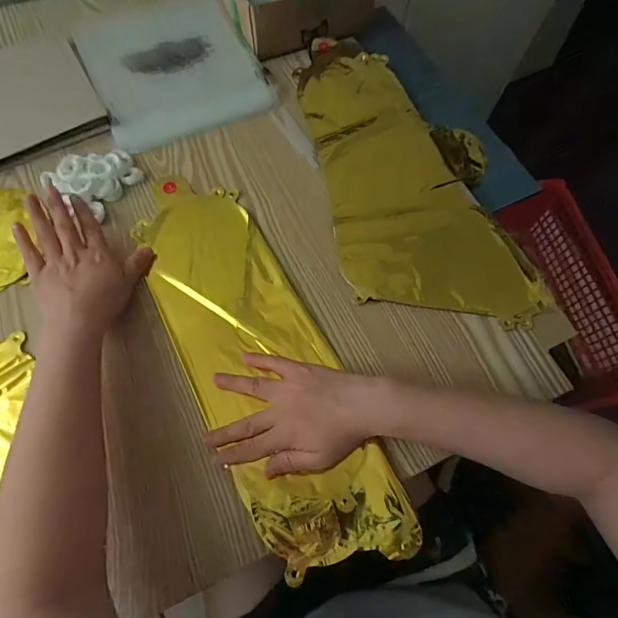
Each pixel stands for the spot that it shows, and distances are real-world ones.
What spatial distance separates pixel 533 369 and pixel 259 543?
309mm

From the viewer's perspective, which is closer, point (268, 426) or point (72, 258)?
point (268, 426)

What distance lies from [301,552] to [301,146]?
441 millimetres

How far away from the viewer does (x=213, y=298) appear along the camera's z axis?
41.7cm

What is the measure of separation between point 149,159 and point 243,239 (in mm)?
168

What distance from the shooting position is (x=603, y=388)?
2.726 ft

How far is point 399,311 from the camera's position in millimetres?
421

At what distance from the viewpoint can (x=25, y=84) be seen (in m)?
0.531

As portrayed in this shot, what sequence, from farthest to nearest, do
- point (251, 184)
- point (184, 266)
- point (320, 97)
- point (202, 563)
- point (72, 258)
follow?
1. point (320, 97)
2. point (251, 184)
3. point (184, 266)
4. point (72, 258)
5. point (202, 563)

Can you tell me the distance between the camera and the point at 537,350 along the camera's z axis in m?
0.406

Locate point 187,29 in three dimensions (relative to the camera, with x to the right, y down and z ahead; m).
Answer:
(-0.175, -0.404, 0.572)

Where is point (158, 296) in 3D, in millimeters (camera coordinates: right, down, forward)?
(-158, -13, 415)

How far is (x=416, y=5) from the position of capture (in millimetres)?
581

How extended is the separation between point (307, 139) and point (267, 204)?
111 mm

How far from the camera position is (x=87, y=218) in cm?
40.5

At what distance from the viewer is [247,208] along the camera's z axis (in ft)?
1.508

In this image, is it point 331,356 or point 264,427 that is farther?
point 331,356

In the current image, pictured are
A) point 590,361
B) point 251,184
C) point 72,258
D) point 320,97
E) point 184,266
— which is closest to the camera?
point 72,258

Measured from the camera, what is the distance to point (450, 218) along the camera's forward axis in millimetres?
456

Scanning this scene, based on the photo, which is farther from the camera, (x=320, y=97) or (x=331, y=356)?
(x=320, y=97)

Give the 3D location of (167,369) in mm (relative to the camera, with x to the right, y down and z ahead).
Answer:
(-138, 60, 386)

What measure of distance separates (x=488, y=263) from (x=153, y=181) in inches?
15.67

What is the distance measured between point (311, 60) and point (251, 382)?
46.4 cm
